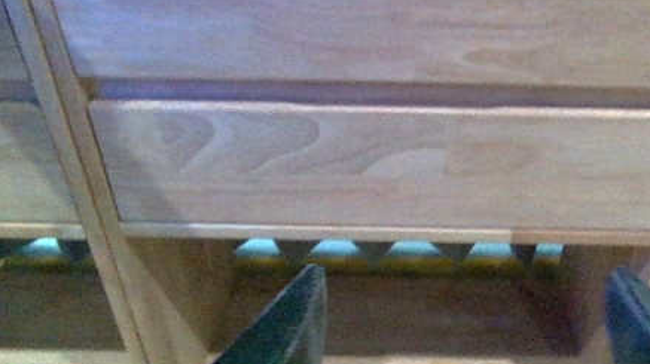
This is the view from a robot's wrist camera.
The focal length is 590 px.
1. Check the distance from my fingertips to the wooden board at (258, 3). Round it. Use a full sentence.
The distance from the fingertips to the wooden board at (258, 3) is 41 cm.
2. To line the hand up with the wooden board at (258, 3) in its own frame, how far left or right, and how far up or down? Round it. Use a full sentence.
The sideways and vertical offset from the gripper's axis to the wooden board at (258, 3) is 13 cm to the left and 6 cm down.
